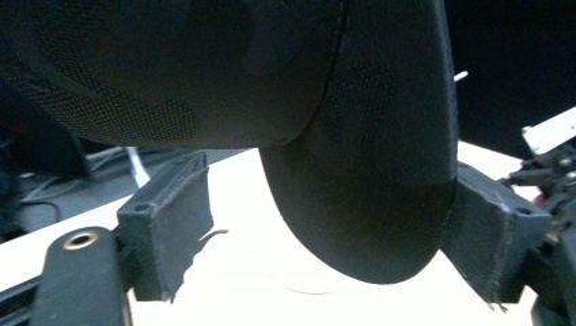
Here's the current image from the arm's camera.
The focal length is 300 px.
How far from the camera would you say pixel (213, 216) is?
around 16.8 inches
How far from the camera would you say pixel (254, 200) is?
around 17.9 inches
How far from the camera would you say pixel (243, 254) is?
around 14.1 inches
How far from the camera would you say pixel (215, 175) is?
around 20.6 inches
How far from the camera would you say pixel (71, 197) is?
around 58.8 inches
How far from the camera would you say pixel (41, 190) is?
around 61.4 inches
